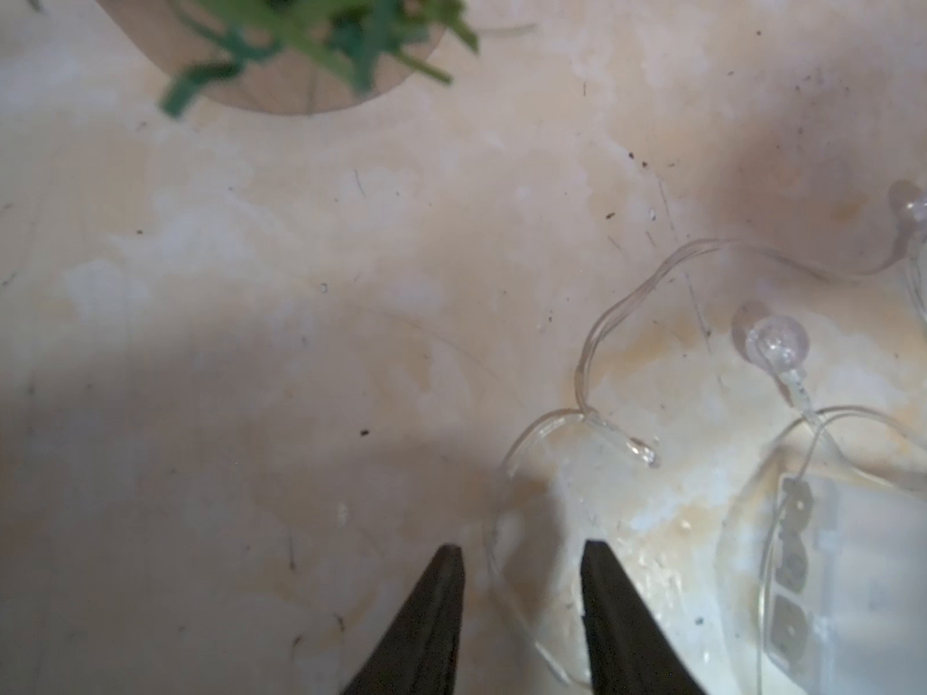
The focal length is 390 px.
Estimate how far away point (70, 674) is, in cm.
9.0
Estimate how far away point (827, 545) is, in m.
0.120
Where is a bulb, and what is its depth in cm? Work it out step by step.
Position in the image: (778, 336)
Edge pixels: (751, 328), (804, 359)
Span in the image = sqrt((804 - 751)^2 + (359 - 328)^2) = 61 px
Physical span: about 2.0 cm
Distance = focal length * physical span / span in the image = 390 * 2.0 / 61 = 12.8 cm
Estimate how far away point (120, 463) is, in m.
0.098
